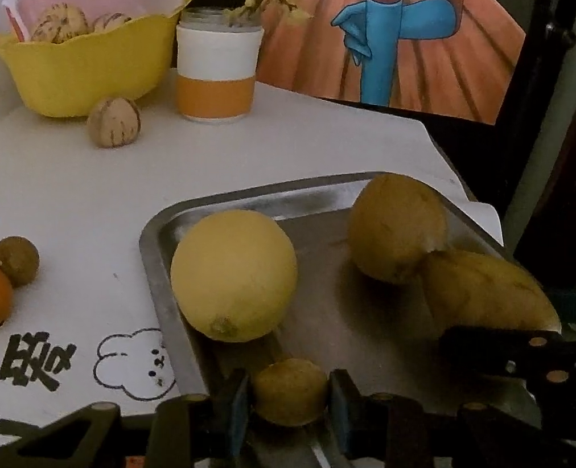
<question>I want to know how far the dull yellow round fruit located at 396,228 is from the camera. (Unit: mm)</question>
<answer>Close to 204mm.</answer>
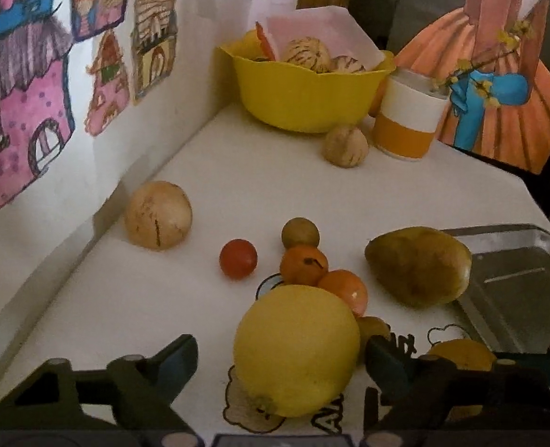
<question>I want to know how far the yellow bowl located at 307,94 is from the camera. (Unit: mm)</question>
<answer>Close to 347mm.</answer>
